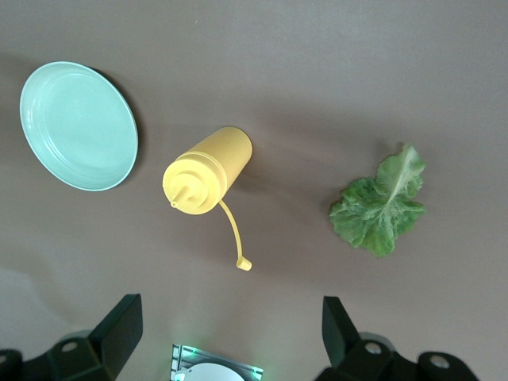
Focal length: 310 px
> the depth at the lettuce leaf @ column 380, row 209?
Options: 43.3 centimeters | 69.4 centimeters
43.3 centimeters
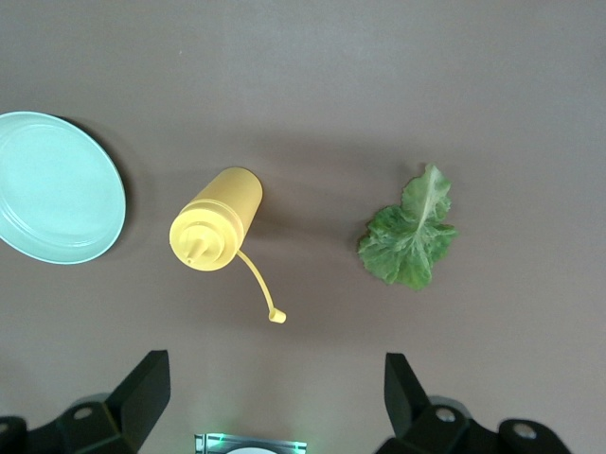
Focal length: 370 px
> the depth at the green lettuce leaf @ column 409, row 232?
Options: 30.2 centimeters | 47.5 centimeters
47.5 centimeters
